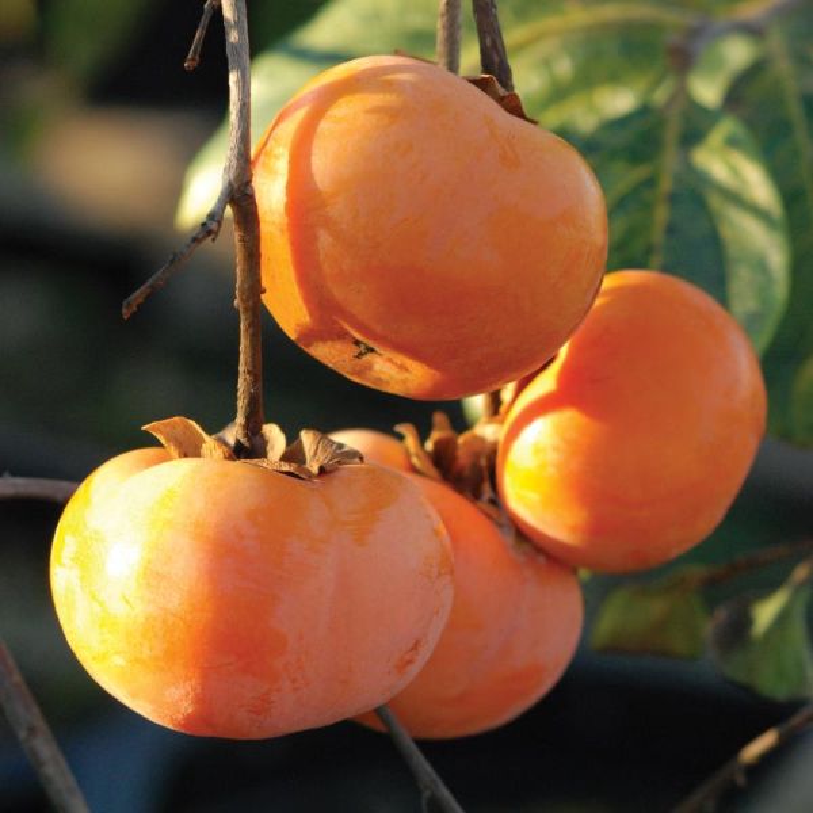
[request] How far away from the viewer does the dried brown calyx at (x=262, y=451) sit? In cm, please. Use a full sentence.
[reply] The dried brown calyx at (x=262, y=451) sits 45.0 centimeters from the camera.
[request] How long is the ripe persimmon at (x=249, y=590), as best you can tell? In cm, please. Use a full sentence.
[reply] The longest visible dimension of the ripe persimmon at (x=249, y=590) is 7.5 centimeters.
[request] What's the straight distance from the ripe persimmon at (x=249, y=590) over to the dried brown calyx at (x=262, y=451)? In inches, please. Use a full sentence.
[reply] Measured point to point, the ripe persimmon at (x=249, y=590) and the dried brown calyx at (x=262, y=451) are 1.5 inches apart.
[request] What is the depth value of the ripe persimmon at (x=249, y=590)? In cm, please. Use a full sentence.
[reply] The distance between the lens and the ripe persimmon at (x=249, y=590) is 42.0 centimeters.
